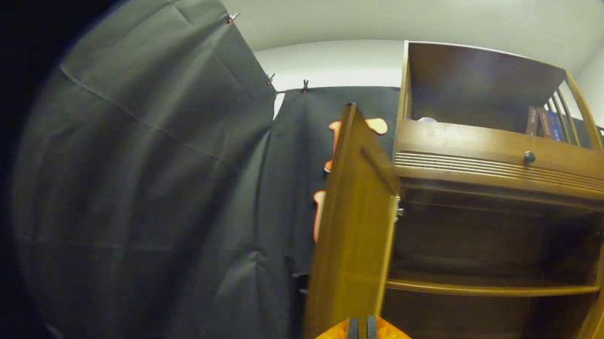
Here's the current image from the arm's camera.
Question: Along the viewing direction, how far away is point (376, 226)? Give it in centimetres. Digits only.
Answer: 35.1

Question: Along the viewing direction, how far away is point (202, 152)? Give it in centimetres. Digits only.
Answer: 95.7

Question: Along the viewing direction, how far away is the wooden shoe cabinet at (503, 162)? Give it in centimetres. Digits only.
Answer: 36.7

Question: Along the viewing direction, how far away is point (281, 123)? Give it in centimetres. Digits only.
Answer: 141.4

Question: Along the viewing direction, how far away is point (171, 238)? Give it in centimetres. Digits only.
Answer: 77.1

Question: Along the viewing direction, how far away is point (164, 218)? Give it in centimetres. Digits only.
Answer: 75.7

